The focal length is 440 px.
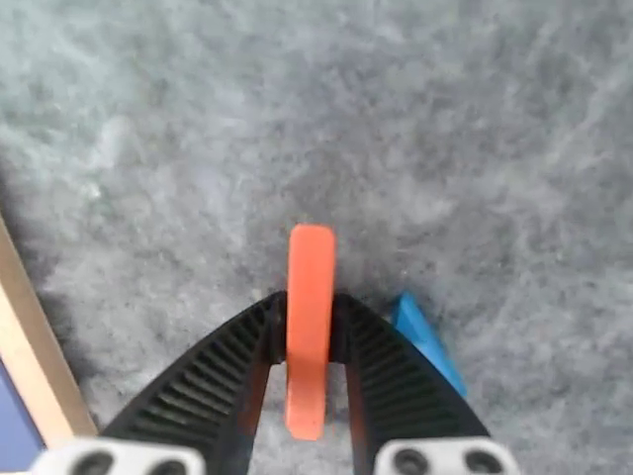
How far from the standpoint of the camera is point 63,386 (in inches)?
5.02

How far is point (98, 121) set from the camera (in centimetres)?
10.3

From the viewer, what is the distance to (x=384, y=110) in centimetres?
10.0

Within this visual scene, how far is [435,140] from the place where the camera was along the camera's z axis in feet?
0.335

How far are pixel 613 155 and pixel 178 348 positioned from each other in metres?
0.121

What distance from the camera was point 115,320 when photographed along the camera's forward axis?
0.405 feet

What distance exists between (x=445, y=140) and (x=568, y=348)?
0.226ft

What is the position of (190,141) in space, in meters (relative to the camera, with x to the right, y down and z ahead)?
(-0.031, -0.023, 0.104)

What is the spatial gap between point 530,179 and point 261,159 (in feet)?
0.208

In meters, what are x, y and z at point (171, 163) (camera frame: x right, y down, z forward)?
(-0.037, -0.018, 0.106)

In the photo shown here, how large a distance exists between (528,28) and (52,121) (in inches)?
4.20

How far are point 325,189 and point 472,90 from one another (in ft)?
0.129

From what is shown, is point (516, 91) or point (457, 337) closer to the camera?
point (516, 91)

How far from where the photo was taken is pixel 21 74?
99 millimetres

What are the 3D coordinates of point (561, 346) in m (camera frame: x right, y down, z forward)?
(0.064, 0.030, 0.123)

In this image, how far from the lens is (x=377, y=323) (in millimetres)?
112

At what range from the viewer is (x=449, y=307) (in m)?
0.119

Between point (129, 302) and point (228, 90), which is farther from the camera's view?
point (129, 302)

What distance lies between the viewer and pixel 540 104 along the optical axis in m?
0.099

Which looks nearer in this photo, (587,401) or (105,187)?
(105,187)

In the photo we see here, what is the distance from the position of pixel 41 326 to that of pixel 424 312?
4.08 inches
